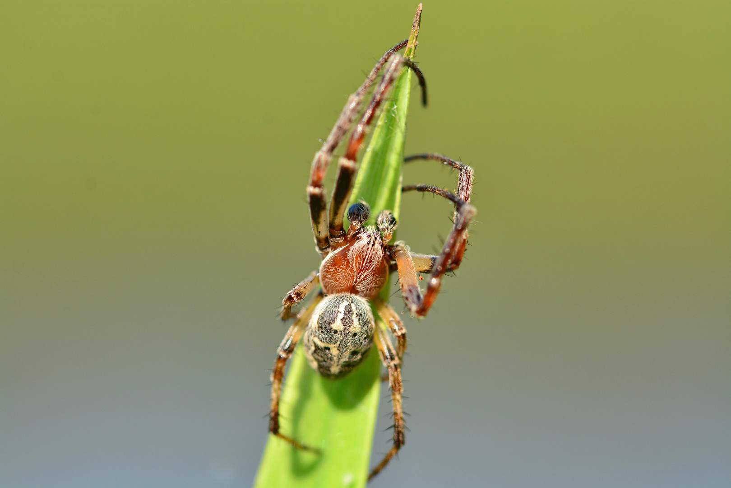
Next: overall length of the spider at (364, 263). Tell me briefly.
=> 2.1 cm end to end.
